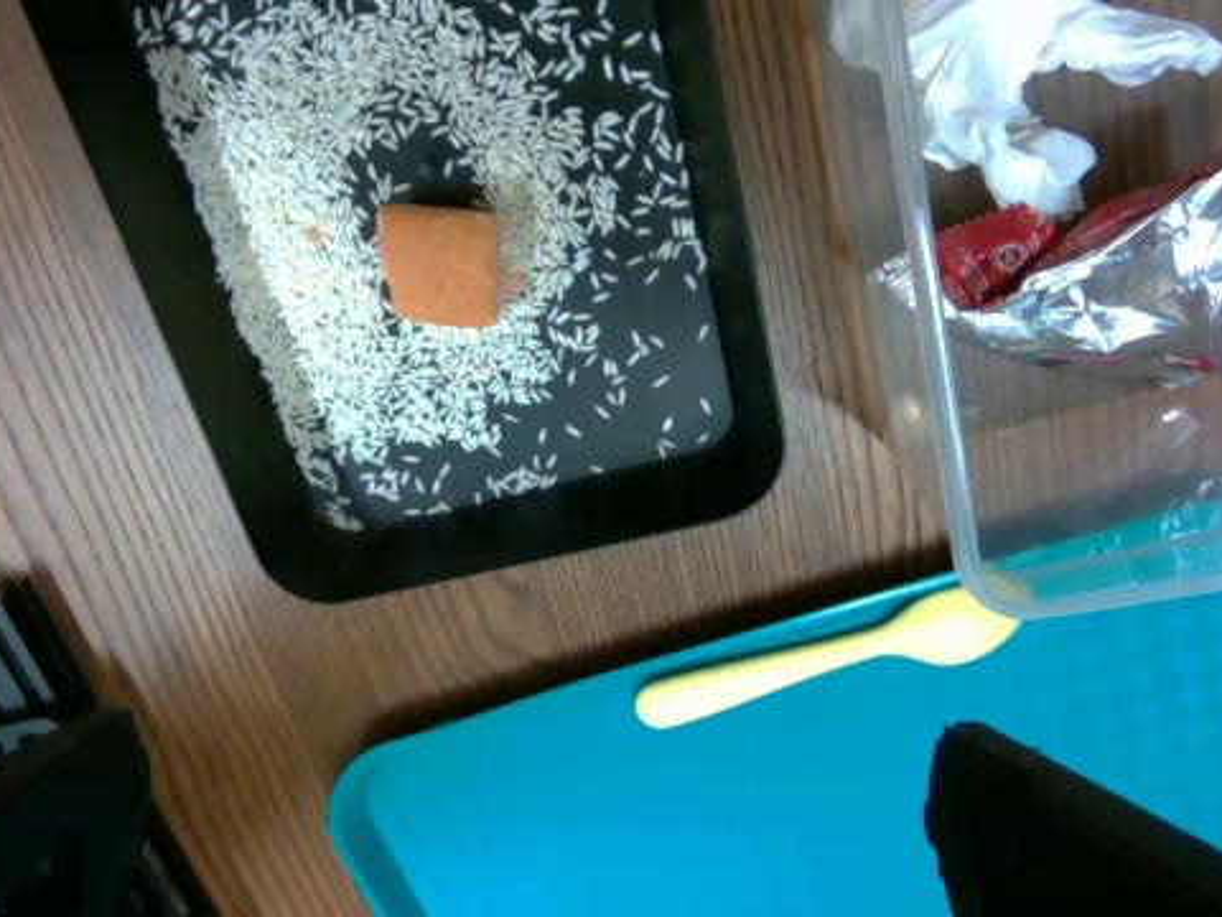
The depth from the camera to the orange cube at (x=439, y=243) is 26.4cm.
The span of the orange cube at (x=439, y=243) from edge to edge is 3.7cm.
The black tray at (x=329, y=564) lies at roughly 31.5cm from the camera.
